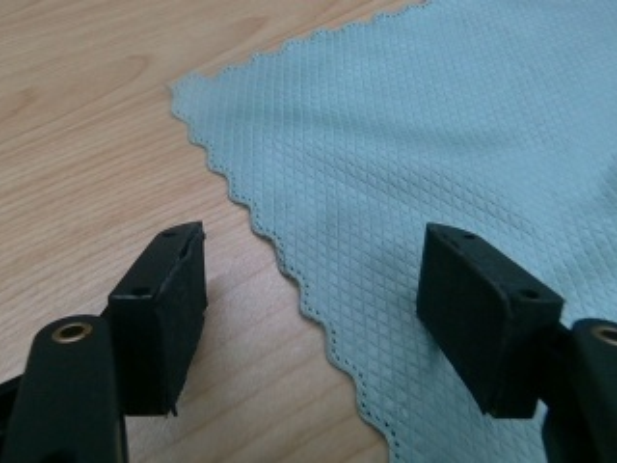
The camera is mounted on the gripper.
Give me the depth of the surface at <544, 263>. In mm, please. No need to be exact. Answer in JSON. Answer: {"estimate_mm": 105}
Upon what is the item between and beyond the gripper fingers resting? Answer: A light wood-grain surface.
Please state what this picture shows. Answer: The picture shows a close view of a robotic gripper's two black fingers above a pale blue textured cloth on a wood-grain surface.
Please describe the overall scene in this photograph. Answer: A light blue cloth with a scalloped edge and a textured, diamond-like pattern lies on a surface with a light wood grain. Two black gripper fingers extend into the view from the lower left and lower right.
